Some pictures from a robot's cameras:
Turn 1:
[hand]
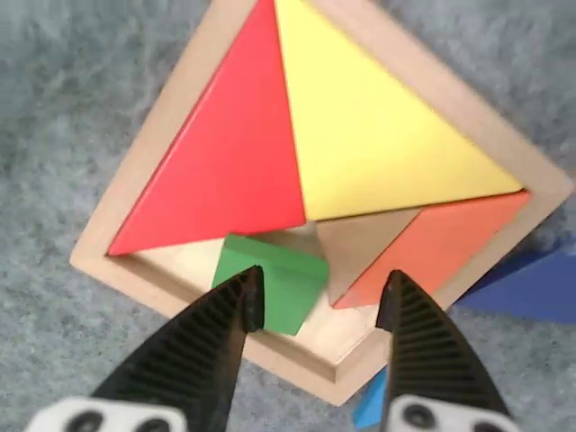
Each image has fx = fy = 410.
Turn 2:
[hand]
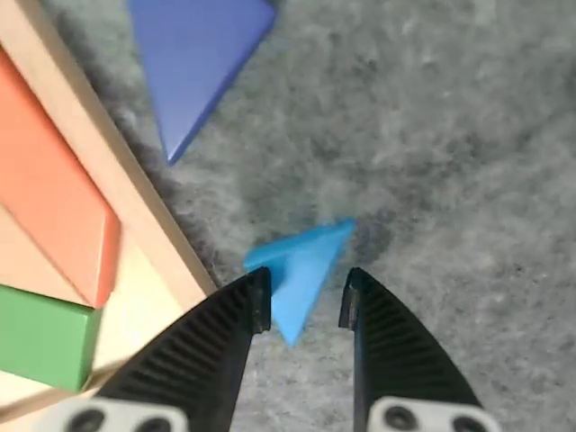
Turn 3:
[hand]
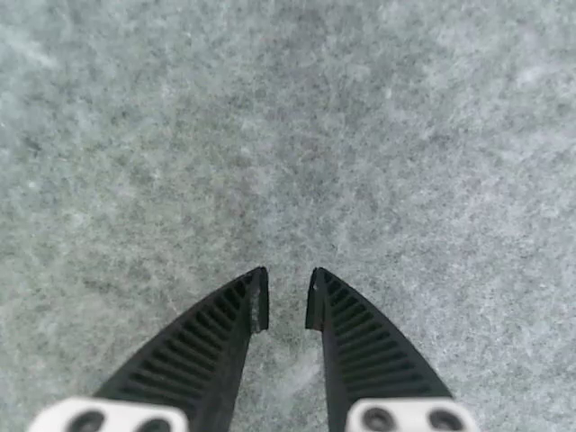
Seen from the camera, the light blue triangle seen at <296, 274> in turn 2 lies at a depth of 12.3 centimetres.
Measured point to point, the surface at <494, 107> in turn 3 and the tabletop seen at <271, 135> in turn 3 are 7.0 centimetres apart.
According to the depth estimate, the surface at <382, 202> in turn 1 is 13.6 centimetres from the camera.
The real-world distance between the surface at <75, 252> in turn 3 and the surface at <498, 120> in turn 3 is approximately 13.7 centimetres.
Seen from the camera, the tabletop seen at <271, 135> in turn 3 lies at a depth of 12.4 centimetres.
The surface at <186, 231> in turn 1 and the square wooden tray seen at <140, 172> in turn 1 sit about 2.5 centimetres from each other.
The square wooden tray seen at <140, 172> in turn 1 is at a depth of 13.3 centimetres.
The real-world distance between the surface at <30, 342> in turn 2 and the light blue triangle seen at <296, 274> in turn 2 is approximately 9.2 centimetres.
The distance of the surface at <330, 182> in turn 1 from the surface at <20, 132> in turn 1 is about 10.5 centimetres.
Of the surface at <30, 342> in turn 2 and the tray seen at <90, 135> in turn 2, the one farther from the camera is the surface at <30, 342> in turn 2.
